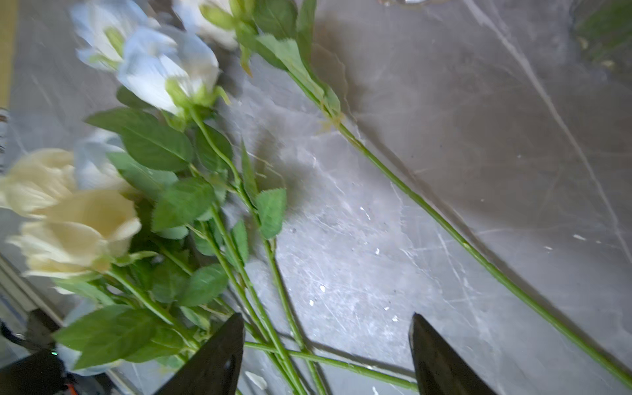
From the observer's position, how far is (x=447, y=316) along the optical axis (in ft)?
0.555

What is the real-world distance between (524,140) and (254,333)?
0.273 m

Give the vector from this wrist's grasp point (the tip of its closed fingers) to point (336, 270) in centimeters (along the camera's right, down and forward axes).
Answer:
(1.2, 0.9, 10.1)

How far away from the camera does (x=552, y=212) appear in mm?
146

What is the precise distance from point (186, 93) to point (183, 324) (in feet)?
0.668

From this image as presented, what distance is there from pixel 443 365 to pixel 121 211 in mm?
239

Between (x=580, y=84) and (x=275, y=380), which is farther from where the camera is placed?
(x=275, y=380)

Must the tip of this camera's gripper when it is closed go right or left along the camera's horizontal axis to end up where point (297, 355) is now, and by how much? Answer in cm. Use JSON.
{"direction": "left", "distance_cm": 2.5}

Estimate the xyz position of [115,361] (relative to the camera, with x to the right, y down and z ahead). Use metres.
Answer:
(-0.172, 0.126, 0.183)

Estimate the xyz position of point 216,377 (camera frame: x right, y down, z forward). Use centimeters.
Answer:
(-3.7, 5.7, 7.5)

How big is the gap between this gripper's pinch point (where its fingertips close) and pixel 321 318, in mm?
120

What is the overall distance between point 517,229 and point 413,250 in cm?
6.9

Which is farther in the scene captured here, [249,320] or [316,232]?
[249,320]

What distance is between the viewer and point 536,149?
147 mm

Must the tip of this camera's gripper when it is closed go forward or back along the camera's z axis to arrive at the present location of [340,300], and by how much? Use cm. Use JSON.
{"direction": "forward", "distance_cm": 10.1}

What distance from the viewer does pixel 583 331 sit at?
0.470ft

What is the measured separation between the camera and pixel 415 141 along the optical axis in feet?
0.562

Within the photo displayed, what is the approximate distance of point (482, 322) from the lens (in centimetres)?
16.2

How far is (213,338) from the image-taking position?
77 millimetres

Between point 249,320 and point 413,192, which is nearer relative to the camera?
point 413,192

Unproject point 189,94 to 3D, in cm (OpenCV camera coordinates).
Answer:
(-11.4, -8.2, 18.8)

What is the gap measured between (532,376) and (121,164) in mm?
361

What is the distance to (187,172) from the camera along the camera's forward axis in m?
0.210

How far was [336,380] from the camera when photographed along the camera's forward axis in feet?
0.660

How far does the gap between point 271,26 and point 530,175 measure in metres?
0.207

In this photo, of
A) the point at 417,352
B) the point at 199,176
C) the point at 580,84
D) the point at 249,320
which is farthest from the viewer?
the point at 249,320

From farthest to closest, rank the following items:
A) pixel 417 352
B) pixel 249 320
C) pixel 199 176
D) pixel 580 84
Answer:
1. pixel 249 320
2. pixel 199 176
3. pixel 580 84
4. pixel 417 352
